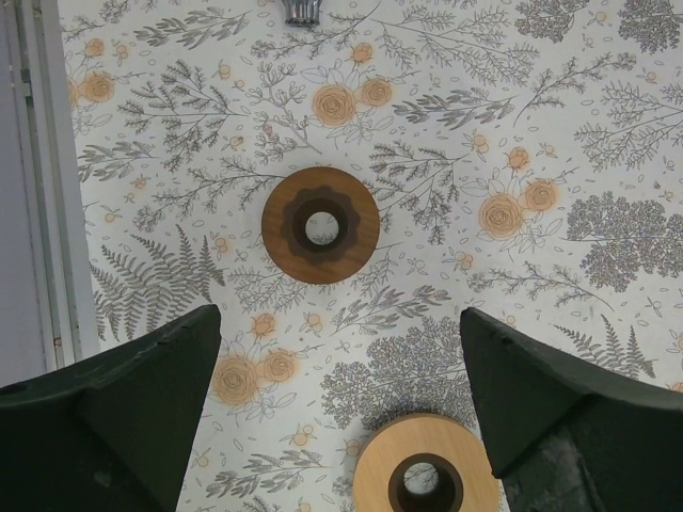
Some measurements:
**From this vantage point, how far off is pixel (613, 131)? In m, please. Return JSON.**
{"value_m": 0.376}

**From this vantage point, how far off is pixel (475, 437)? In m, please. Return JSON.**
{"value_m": 0.340}

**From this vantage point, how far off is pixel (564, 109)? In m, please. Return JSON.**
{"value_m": 0.378}

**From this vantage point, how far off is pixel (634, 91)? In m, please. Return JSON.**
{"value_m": 0.378}

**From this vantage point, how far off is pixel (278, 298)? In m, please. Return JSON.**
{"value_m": 0.374}

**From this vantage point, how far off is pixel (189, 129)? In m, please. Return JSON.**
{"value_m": 0.383}

